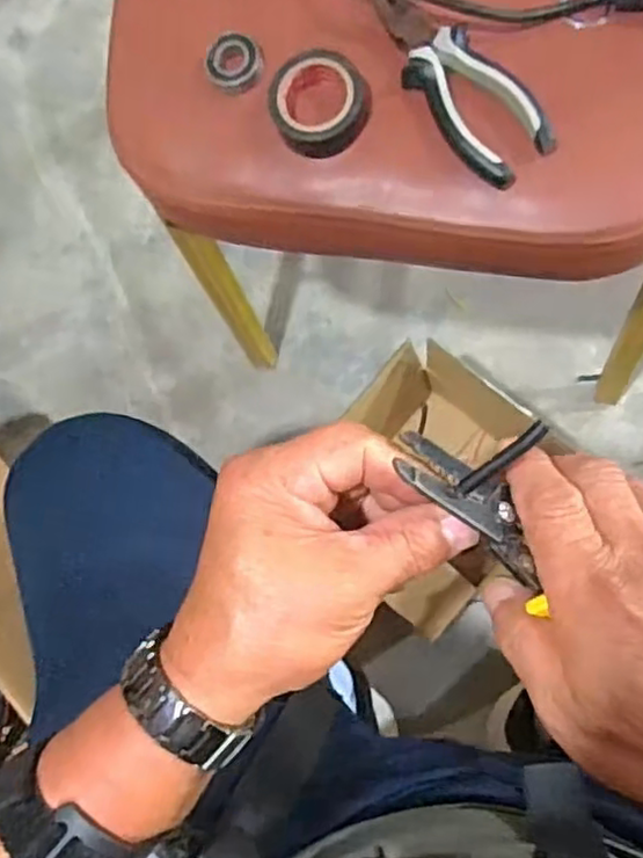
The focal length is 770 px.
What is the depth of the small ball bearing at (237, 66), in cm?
46.1
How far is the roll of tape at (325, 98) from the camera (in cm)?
44.9
